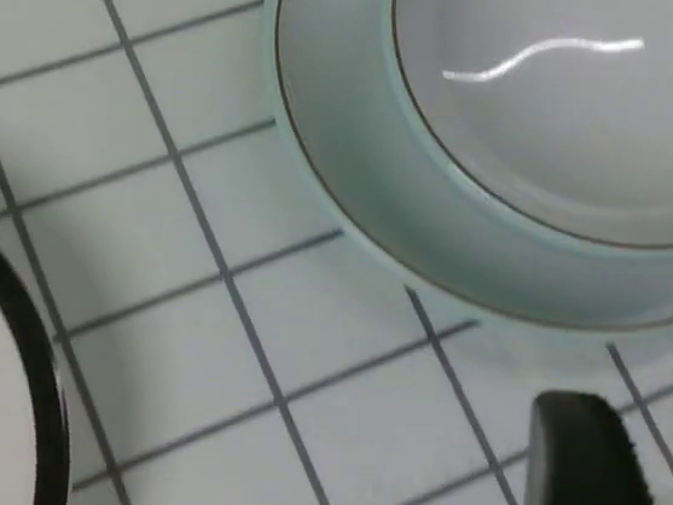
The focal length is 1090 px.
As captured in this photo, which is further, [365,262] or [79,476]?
[365,262]

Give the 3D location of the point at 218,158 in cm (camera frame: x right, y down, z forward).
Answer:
(-3.5, -2.7, 31.7)

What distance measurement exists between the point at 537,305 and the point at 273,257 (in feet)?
0.247

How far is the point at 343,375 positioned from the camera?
1.002 feet

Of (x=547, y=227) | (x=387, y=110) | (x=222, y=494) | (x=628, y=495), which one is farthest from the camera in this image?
(x=387, y=110)

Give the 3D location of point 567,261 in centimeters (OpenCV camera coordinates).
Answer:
(6.6, 0.3, 31.3)

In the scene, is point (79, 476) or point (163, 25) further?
point (163, 25)

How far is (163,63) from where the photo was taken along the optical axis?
32.3 centimetres

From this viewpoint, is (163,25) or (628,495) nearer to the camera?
(628,495)

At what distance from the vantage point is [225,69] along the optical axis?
1.066ft

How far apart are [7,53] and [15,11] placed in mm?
14

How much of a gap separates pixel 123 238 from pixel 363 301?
70 millimetres

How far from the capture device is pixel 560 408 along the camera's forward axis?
11.0 cm

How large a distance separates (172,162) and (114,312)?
4.7 cm

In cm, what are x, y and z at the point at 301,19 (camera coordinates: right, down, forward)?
(-1.0, -6.8, 31.4)

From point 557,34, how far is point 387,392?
0.124 meters

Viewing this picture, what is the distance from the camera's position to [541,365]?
1.032 ft

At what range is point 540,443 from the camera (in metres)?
0.107

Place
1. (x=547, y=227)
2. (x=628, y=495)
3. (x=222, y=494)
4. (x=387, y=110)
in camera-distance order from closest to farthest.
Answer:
1. (x=628, y=495)
2. (x=547, y=227)
3. (x=222, y=494)
4. (x=387, y=110)

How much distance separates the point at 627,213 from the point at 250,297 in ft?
0.357

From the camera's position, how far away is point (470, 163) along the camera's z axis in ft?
0.918

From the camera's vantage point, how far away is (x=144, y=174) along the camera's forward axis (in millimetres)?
313

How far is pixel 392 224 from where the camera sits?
30.3 centimetres
